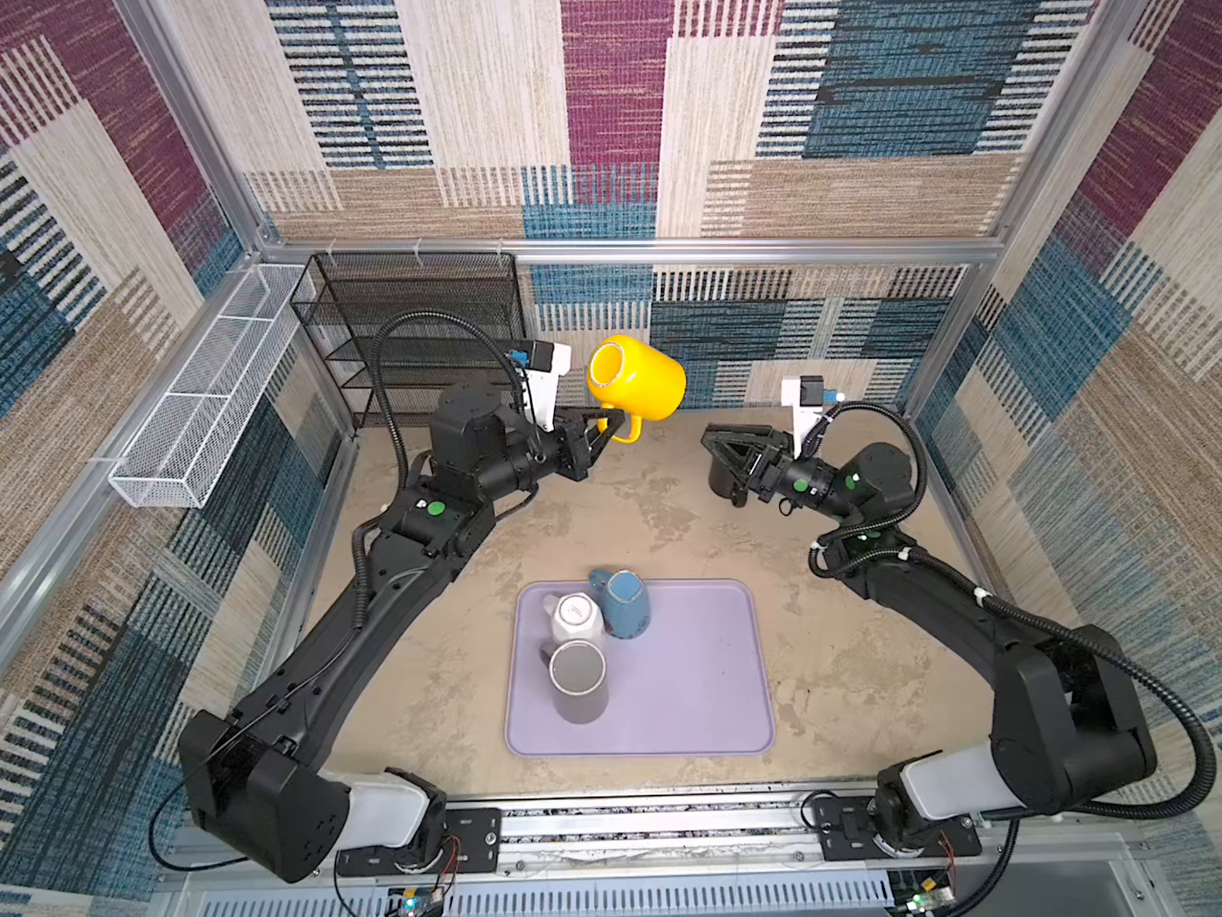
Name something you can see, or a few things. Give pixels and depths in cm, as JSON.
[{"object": "grey mug", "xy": [576, 668], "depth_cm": 78.0}, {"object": "white wire mesh basket", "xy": [177, 457], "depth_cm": 71.6}, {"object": "black wire mesh shelf", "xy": [387, 330], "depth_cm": 53.9}, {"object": "white pink mug", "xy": [576, 615], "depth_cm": 83.2}, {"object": "teal dotted floral mug", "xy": [623, 596], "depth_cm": 85.3}]
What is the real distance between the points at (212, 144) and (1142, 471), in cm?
129.9
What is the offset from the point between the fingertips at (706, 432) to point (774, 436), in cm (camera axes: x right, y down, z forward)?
7.5, 0.6, -2.8
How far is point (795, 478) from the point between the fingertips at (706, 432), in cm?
11.9
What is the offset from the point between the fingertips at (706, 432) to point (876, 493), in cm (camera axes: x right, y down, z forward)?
15.7, 7.0, -11.3
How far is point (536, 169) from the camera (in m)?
0.88
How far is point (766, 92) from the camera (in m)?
0.80
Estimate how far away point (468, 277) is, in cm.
101.6
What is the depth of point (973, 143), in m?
0.86
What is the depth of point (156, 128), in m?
0.75
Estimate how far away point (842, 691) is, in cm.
86.9
